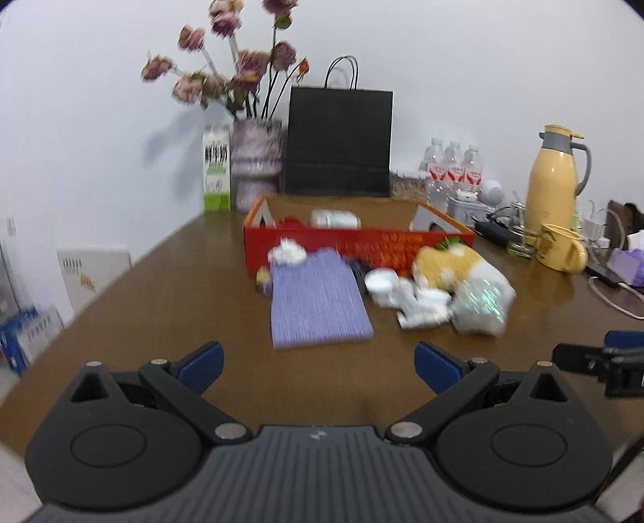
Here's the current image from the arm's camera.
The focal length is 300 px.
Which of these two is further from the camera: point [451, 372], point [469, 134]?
point [469, 134]

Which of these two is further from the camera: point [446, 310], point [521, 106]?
point [521, 106]

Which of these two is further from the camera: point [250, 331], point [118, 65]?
point [118, 65]

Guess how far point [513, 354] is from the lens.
25.9 cm

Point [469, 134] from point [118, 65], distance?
115.2 cm

